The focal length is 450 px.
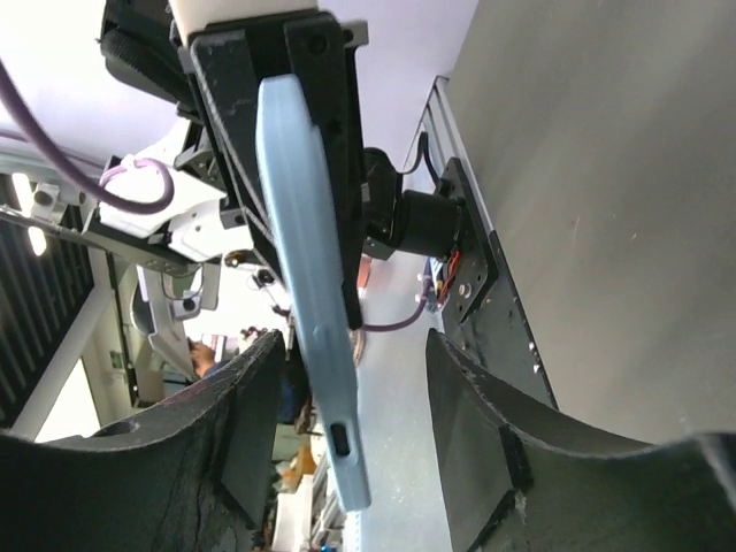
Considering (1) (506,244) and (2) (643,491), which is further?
(1) (506,244)

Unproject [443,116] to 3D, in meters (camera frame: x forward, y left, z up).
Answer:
(0.601, -0.101, 0.218)

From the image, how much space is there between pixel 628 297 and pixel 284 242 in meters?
0.203

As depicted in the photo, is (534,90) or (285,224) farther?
(534,90)

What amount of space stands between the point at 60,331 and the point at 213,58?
4611mm

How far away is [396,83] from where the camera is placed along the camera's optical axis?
665 millimetres

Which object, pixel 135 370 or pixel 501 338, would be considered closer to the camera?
pixel 501 338

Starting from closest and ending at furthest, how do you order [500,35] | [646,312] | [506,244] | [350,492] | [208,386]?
[208,386], [350,492], [646,312], [506,244], [500,35]

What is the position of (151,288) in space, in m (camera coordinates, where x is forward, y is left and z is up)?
(0.703, 0.340, -0.013)

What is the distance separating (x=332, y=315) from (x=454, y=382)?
1.29 inches

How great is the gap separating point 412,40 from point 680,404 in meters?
0.580

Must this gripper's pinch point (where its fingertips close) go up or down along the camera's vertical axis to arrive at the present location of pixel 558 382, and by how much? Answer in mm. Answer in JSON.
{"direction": "down", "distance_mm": 43}

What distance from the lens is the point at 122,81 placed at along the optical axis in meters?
0.270

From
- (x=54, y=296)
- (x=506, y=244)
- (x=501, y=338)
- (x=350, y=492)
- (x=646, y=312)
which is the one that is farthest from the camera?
(x=54, y=296)

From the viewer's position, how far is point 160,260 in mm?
514

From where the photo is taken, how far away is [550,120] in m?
0.335

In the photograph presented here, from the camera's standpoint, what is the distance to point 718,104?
0.199 meters

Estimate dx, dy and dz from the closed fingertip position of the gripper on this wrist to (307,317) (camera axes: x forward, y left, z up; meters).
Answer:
(-0.039, 0.011, 0.011)

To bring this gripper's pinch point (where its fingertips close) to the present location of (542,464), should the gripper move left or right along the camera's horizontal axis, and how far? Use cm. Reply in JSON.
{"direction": "right", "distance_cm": 2.4}

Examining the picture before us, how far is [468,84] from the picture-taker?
524 millimetres

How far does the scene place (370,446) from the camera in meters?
0.662

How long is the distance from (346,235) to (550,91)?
0.252 m

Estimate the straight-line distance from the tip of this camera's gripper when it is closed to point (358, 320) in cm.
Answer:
3.2

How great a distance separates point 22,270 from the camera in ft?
11.188

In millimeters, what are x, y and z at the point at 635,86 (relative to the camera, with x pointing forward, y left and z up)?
(252, -151, 109)

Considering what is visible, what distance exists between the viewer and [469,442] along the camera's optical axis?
8.6 cm

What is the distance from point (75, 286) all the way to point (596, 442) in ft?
15.558
